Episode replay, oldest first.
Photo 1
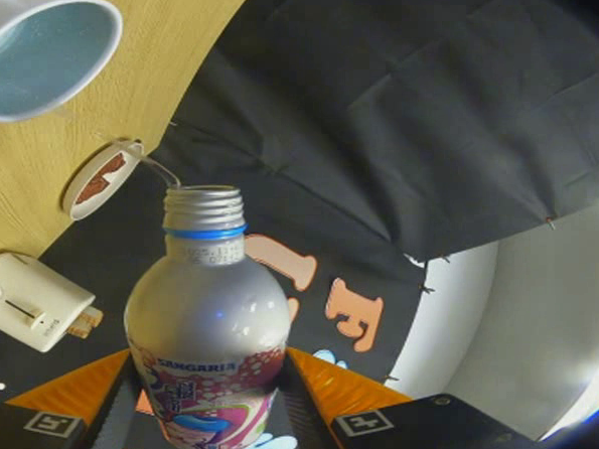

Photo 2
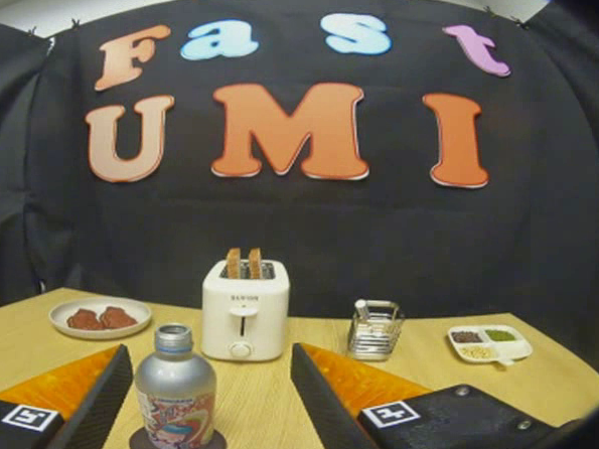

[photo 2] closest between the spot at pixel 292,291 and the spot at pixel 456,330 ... the spot at pixel 456,330
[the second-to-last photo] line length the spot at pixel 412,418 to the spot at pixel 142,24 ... 39.6 centimetres
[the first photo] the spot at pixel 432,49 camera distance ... 59.4 centimetres
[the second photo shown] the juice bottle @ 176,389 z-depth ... 22.0 centimetres
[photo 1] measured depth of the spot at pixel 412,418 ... 7.9 centimetres
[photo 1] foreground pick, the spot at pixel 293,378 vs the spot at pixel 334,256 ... the spot at pixel 293,378
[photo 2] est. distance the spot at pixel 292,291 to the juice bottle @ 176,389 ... 62.4 centimetres
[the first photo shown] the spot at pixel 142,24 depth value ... 25.2 centimetres
